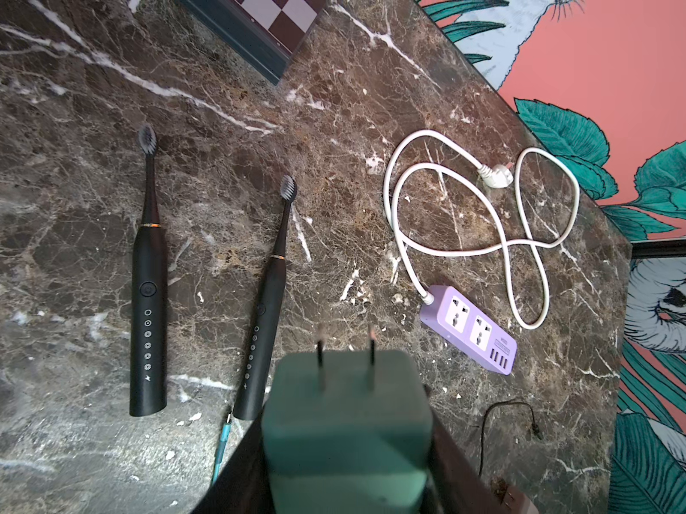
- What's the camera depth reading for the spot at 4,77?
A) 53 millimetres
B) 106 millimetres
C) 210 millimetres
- C
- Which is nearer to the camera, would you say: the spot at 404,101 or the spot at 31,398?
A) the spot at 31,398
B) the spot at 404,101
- A
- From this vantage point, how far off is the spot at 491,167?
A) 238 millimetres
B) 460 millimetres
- B
